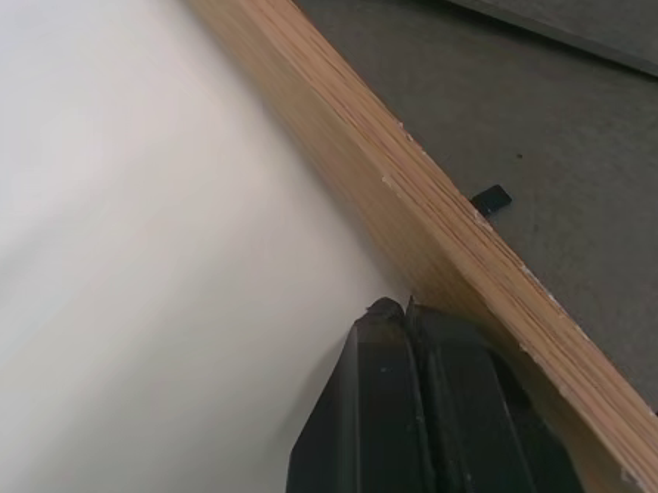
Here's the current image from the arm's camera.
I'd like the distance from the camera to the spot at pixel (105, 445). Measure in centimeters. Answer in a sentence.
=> The spot at pixel (105, 445) appears at a camera distance of 9.4 centimeters.
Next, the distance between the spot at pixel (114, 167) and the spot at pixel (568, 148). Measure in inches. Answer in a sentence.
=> The estimated distance from the spot at pixel (568, 148) to the spot at pixel (114, 167) is 3.5 inches.
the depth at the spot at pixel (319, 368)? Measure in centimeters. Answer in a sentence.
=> The spot at pixel (319, 368) lies at roughly 10.1 centimeters from the camera.
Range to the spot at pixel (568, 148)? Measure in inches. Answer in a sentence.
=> The distance from the camera to the spot at pixel (568, 148) is 3.8 inches.
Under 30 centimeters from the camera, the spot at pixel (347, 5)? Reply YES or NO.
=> YES
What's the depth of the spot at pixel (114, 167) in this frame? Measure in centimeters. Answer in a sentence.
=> The camera is separated from the spot at pixel (114, 167) by 12.2 centimeters.
